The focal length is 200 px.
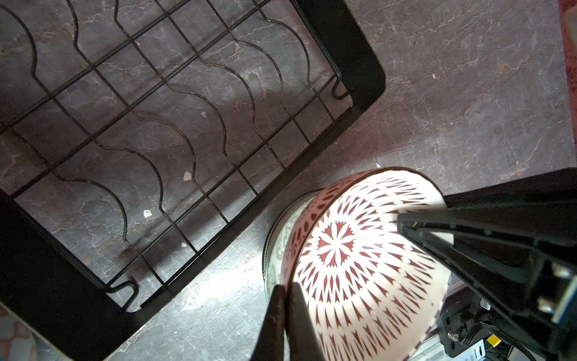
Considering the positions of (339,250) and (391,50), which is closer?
(339,250)

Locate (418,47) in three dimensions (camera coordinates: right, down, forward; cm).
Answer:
(17.1, -15.9, 26.1)

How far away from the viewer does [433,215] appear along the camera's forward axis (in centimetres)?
12.2

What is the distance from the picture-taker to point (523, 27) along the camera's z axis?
0.306m

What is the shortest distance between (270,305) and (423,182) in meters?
0.103

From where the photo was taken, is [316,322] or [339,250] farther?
[339,250]

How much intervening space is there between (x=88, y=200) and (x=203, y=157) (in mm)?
104

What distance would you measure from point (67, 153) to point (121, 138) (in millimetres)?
42

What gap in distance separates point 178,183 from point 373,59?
0.205m

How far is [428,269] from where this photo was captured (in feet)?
0.453

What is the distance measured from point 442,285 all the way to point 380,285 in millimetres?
38

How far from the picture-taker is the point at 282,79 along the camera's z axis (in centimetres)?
21.7

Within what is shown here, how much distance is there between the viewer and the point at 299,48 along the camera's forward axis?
0.723 ft

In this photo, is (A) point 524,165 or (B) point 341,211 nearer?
(B) point 341,211

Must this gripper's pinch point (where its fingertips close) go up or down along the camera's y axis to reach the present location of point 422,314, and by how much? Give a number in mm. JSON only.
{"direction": "down", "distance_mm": 32}

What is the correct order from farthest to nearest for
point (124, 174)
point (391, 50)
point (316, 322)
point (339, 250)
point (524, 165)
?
point (524, 165) → point (391, 50) → point (124, 174) → point (339, 250) → point (316, 322)

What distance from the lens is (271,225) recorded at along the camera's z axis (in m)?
0.222

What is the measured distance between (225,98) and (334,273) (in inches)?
7.04

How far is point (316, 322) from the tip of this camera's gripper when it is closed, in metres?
0.052

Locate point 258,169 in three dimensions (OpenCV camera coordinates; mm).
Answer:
(-29, -9, 215)

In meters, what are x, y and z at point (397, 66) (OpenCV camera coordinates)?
(0.140, -0.133, 0.255)

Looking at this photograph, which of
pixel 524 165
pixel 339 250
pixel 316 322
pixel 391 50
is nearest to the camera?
pixel 316 322

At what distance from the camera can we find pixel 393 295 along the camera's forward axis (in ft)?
0.474

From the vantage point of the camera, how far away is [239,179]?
21.0cm

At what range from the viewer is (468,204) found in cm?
11.7

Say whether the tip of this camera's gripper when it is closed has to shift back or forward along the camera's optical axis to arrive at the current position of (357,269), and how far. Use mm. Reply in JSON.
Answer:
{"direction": "forward", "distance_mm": 61}

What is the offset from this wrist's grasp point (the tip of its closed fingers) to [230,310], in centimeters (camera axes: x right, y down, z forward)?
(-5.8, 7.9, 12.0)
